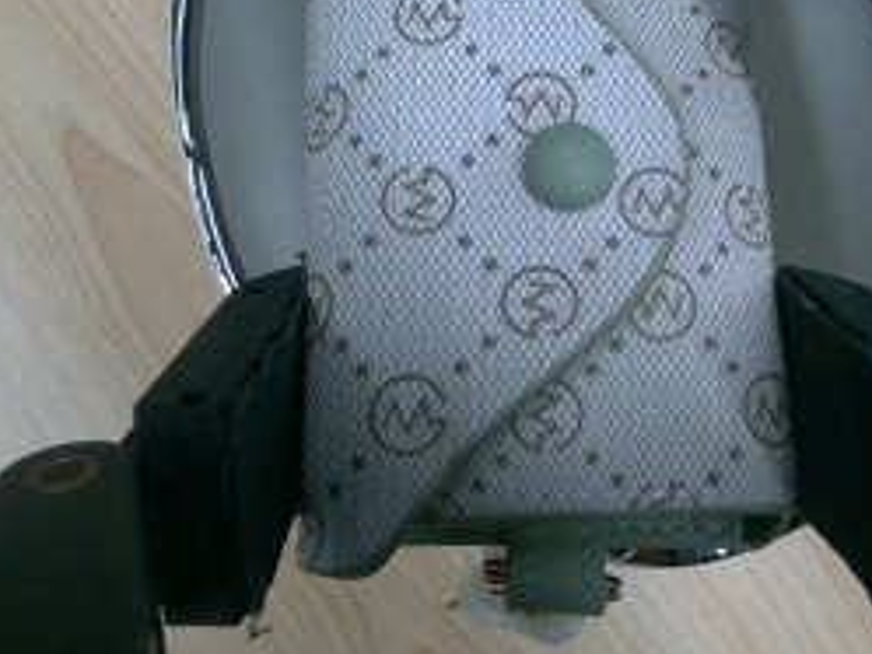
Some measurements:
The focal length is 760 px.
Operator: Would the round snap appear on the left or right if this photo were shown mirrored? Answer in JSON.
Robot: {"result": "left"}
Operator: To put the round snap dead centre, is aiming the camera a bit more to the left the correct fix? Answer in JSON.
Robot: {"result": "no"}
